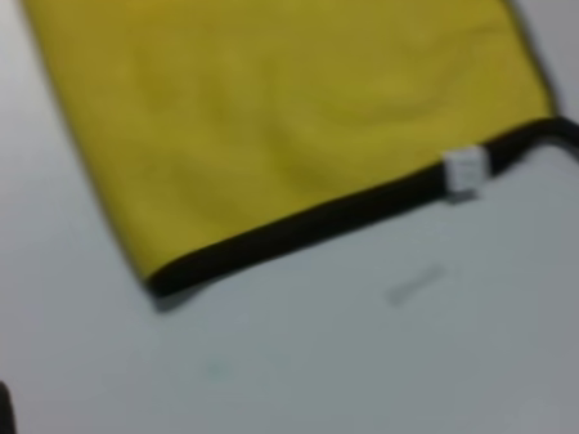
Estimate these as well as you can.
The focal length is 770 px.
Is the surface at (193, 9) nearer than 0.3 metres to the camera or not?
No.
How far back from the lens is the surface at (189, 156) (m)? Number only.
0.403
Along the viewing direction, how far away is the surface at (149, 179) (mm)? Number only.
392
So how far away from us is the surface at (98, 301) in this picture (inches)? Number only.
14.7
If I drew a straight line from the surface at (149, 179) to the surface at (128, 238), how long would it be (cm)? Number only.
3.3
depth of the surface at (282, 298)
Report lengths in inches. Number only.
16.0
